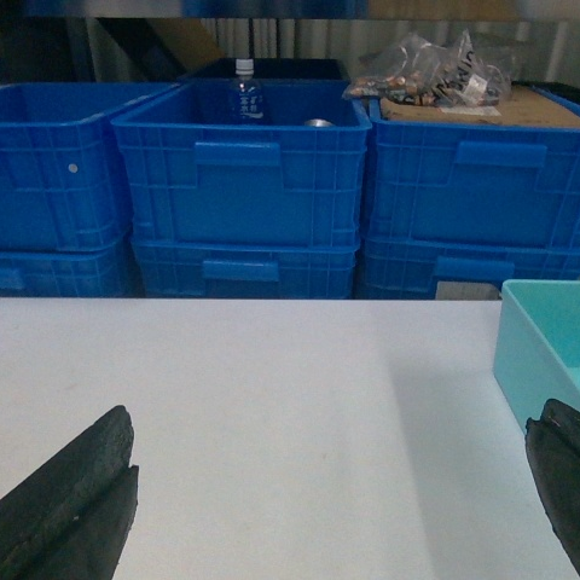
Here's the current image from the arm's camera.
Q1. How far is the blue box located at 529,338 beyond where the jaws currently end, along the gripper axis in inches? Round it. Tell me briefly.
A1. About 10in along the axis.

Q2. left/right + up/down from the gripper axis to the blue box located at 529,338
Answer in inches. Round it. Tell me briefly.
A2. It's 7in right and 6in down.

